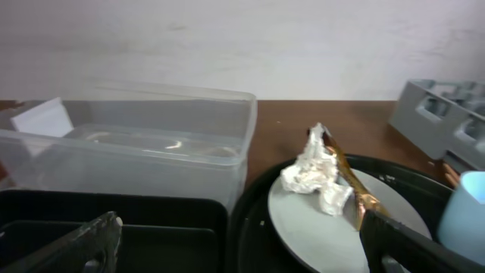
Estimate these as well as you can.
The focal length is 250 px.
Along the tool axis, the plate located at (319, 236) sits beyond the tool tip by 140 millimetres.
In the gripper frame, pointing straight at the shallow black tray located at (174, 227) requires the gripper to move down.
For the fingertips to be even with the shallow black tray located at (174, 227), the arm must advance 143 millimetres.
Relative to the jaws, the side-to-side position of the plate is 92 millimetres right.
